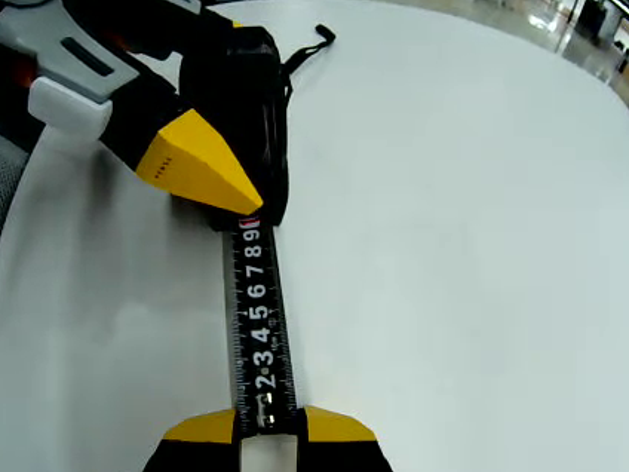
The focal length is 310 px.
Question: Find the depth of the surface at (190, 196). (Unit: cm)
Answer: 12.2 cm

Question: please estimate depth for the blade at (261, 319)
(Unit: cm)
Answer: 12.0 cm

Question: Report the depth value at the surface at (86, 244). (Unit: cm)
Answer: 15.3 cm

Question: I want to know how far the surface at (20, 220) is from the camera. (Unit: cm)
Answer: 15.6 cm

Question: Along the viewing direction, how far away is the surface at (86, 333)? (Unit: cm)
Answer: 12.8 cm

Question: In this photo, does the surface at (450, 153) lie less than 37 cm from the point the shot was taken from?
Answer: yep

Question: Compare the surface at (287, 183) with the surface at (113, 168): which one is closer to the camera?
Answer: the surface at (287, 183)

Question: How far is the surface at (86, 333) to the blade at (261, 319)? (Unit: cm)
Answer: 10.0 cm

